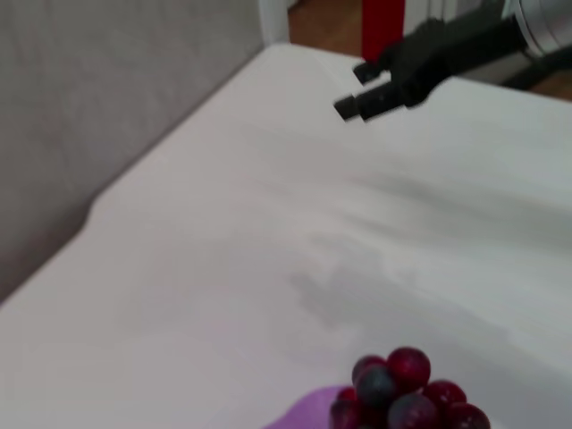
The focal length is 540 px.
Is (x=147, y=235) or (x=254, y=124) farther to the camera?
(x=254, y=124)

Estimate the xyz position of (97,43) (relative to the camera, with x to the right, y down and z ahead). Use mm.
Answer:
(-184, -176, 555)

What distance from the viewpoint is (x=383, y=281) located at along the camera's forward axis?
476mm

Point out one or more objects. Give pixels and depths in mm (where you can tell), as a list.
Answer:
- plate [304, 415]: 404 mm
- grape [404, 388]

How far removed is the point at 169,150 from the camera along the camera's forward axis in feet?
2.085

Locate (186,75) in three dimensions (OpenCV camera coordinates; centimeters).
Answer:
(-11.7, -17.7, 68.4)

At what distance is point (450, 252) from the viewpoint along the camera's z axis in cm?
49.0

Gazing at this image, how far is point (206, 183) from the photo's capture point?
59.0 cm

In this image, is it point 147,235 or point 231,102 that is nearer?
point 147,235

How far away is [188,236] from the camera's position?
539mm

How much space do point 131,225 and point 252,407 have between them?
0.237 meters

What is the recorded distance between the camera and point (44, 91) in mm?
524

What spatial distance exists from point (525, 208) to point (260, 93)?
347 millimetres

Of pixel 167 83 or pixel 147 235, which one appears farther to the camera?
pixel 167 83

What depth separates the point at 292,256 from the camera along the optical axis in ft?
1.660

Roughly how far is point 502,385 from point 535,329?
58 mm

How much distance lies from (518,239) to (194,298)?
29.6 centimetres

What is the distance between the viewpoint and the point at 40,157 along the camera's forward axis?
1.787 ft
